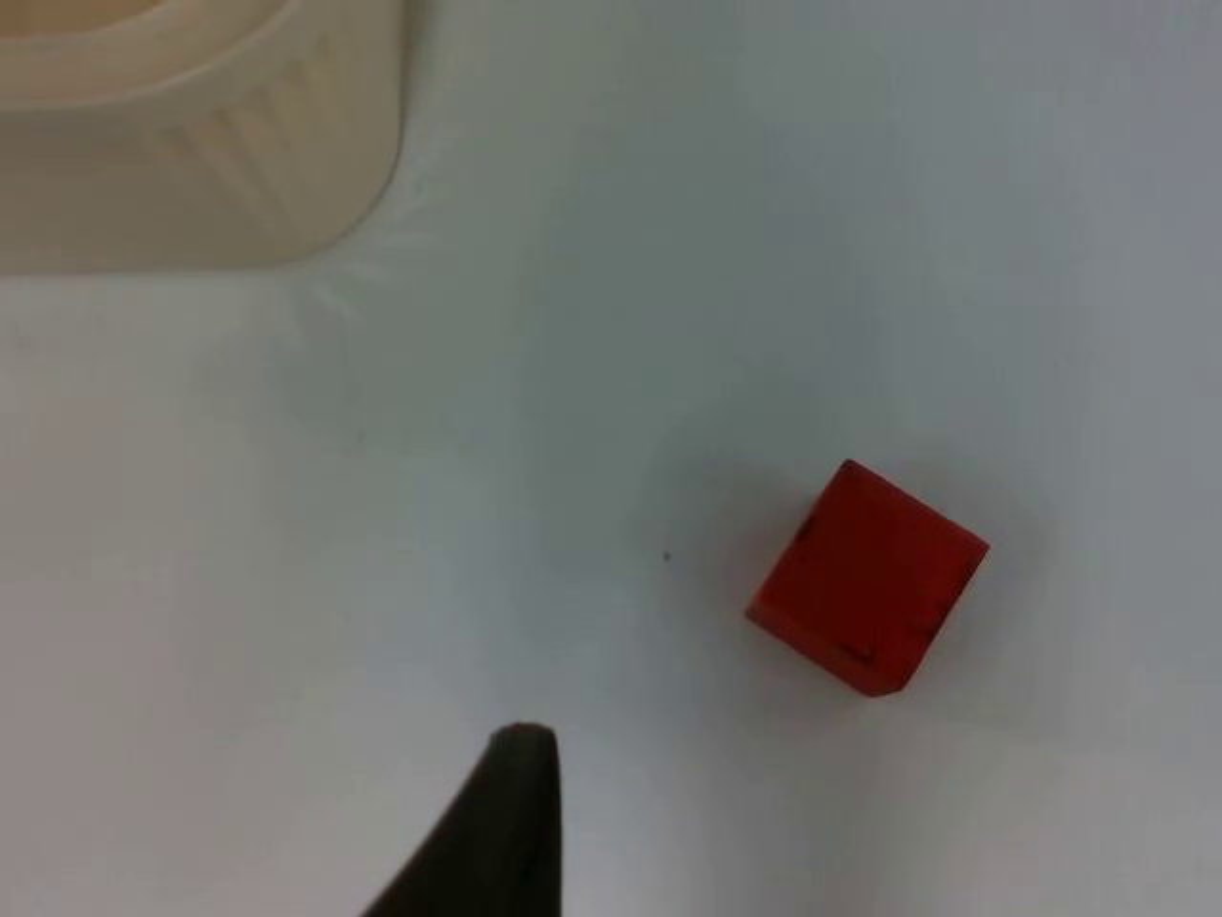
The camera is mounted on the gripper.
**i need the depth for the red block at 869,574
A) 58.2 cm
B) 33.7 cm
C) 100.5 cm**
B

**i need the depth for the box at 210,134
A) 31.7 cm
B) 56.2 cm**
A

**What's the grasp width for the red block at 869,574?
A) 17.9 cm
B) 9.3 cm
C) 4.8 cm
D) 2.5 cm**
C

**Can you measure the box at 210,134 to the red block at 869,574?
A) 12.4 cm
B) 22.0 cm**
B

